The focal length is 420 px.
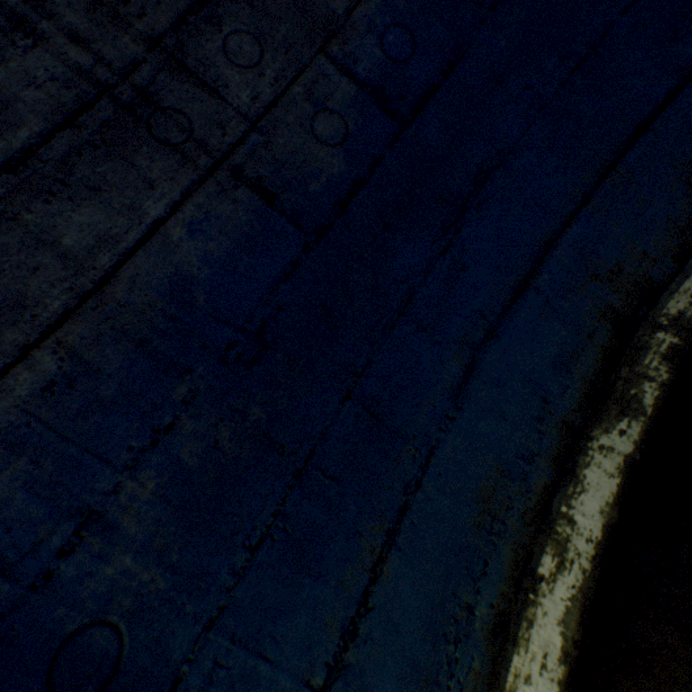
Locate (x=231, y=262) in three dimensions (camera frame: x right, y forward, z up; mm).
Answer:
(-313, 1135, 227)

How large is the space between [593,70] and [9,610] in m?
2.12

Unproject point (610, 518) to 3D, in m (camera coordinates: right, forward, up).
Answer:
(0.82, 1.31, -0.53)

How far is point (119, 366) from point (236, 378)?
27 cm

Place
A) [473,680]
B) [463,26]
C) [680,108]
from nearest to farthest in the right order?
[473,680], [463,26], [680,108]

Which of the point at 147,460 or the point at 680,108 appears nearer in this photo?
the point at 147,460

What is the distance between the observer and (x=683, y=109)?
4.73ft

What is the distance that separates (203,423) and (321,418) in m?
0.31

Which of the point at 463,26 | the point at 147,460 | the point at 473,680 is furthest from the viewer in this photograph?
the point at 463,26

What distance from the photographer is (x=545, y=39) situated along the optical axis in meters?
1.38

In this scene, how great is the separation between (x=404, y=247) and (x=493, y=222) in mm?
336

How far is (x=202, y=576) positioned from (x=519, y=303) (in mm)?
1214

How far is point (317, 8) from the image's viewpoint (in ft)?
4.15

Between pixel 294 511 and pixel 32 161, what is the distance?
1.07 m

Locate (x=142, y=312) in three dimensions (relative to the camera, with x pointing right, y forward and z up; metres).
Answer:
(-0.51, 1.03, 0.08)

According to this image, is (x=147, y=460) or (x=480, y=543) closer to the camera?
(x=147, y=460)

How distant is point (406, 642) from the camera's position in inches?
42.6

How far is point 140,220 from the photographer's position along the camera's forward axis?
107 cm

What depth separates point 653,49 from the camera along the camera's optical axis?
4.57 feet

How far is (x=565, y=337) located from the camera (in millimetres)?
1456

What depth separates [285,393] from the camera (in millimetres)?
1125

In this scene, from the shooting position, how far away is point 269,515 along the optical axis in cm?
103

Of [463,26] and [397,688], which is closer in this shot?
[397,688]
